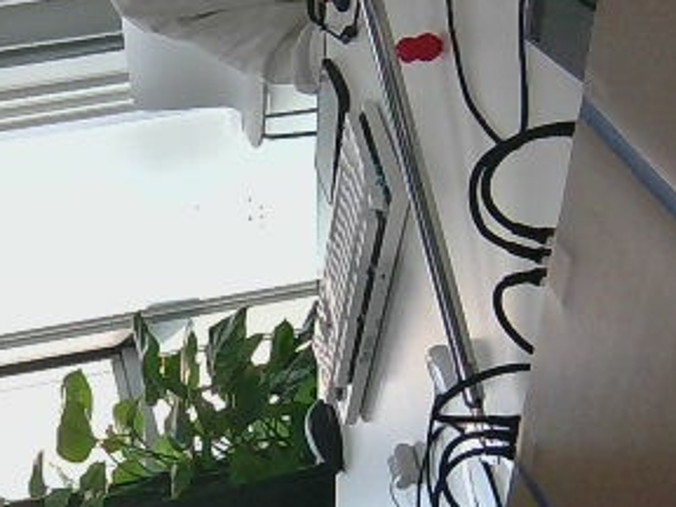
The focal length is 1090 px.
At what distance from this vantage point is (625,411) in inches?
21.19

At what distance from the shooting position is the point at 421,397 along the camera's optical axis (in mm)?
1097

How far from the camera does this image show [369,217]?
3.511ft

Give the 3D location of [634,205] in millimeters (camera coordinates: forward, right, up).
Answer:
(504, 128, 20)

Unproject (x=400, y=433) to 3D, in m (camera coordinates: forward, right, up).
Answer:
(1.183, 0.067, -0.193)

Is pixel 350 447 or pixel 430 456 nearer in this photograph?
pixel 430 456

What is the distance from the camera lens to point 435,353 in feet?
3.18

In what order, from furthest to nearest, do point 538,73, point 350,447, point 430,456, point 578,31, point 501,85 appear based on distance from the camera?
point 350,447, point 430,456, point 501,85, point 538,73, point 578,31

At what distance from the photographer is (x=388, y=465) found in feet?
4.13

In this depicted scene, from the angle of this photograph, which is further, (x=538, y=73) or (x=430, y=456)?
(x=430, y=456)

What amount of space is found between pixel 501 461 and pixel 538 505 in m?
0.17

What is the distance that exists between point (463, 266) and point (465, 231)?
0.099 feet

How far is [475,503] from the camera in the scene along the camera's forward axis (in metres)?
0.93

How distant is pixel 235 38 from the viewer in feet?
5.16

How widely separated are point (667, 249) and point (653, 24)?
92 millimetres

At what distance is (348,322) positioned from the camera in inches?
47.01

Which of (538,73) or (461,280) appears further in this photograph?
(461,280)

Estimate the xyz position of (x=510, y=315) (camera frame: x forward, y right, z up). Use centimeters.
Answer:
(74.4, 11.3, -4.2)

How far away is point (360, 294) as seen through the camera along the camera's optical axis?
1.15 m

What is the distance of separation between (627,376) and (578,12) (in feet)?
0.68

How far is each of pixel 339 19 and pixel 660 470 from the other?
75.2cm

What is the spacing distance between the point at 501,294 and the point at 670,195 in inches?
9.03

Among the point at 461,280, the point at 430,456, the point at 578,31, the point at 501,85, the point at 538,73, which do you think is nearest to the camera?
the point at 578,31
